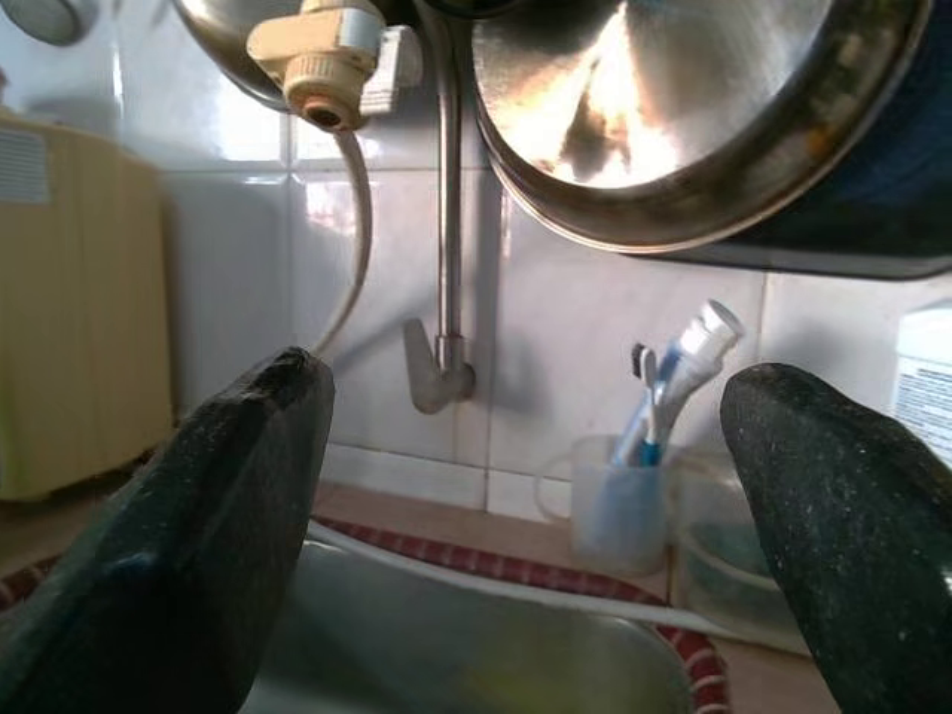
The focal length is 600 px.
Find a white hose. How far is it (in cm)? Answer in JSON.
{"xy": [348, 145], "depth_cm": 33.3}
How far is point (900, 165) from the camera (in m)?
0.323
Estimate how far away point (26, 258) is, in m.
0.409
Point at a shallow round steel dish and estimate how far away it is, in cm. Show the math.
Pixel: (649, 125)
Endpoints: (481, 126), (867, 126)
Span in the image = 867 - 481 = 386 px
Actual span ~ 22.4 cm
Distance = focal length * actual span / span in the image = 600 * 22.4 / 386 = 34.8 cm
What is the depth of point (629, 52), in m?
0.336
